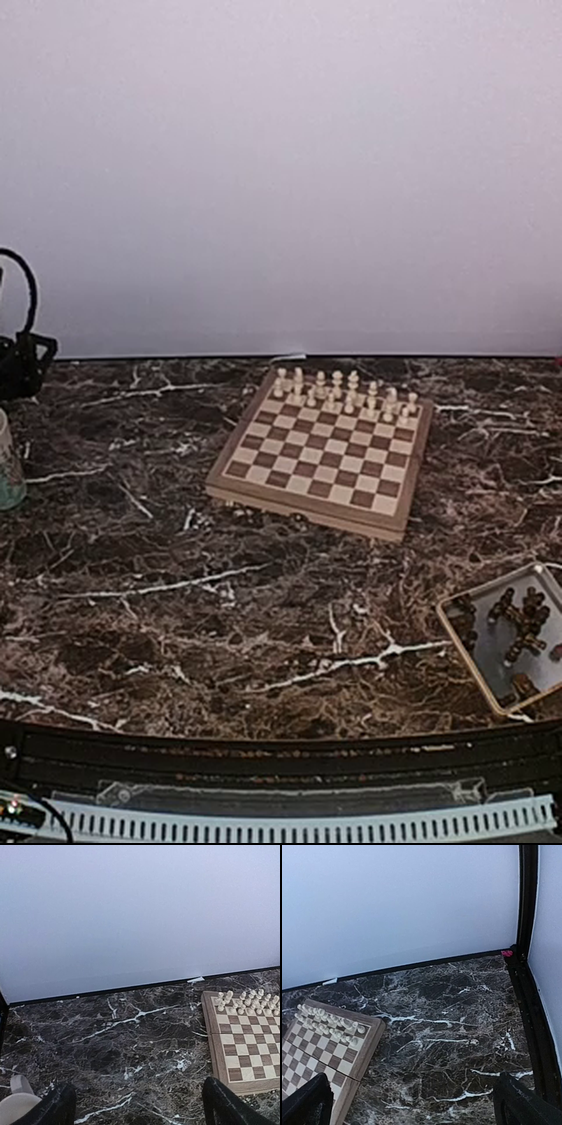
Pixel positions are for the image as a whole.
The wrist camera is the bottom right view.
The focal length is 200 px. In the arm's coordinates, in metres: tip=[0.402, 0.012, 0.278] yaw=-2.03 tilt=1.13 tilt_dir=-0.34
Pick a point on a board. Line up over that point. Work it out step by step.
Board: pixel (324, 1049)
Where the gripper would land: (453, 1108)
Gap right in the picture ≈ -0.281 m
Gap up in the picture ≈ 0.128 m
Picture right, in the arm's axes = (cos(yaw), sin(yaw)) = (cos(-2.03), sin(-2.03)) = (-0.443, -0.896)
Picture up, in the arm's axes = (-sin(yaw), cos(yaw)) = (0.896, -0.443)
Move = gap right * picture right + gap up * picture up = -0.281 * (-0.443, -0.896) + 0.128 * (0.896, -0.443) = (0.239, 0.195) m
New position = tip + move = (0.402, 0.012) + (0.239, 0.195) = (0.641, 0.207) m
Length of the move = sqrt(0.239^2 + 0.195^2) = 0.308 m
Lined up before the move (within 0.02 m)? 0.308 >= 0.02, so no
